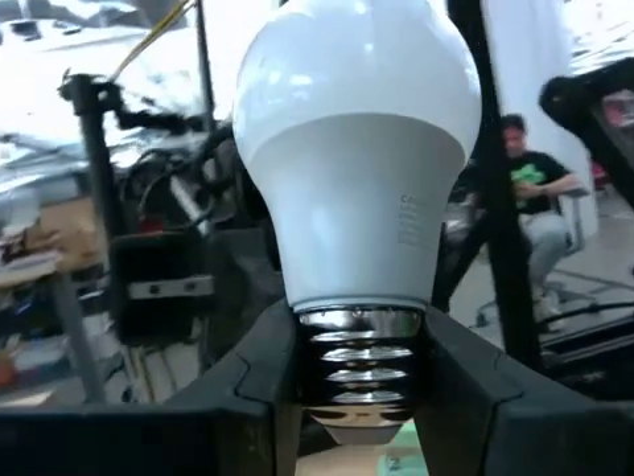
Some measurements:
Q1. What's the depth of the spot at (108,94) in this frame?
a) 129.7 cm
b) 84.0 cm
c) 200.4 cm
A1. b)

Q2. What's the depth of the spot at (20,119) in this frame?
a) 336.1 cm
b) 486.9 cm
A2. a)

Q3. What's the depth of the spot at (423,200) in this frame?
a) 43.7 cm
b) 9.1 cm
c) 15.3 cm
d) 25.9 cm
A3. b)

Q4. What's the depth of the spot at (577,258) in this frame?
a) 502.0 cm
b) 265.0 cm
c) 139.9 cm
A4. b)

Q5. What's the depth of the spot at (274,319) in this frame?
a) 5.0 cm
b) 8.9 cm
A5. b)

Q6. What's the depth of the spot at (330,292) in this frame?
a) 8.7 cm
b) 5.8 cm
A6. a)

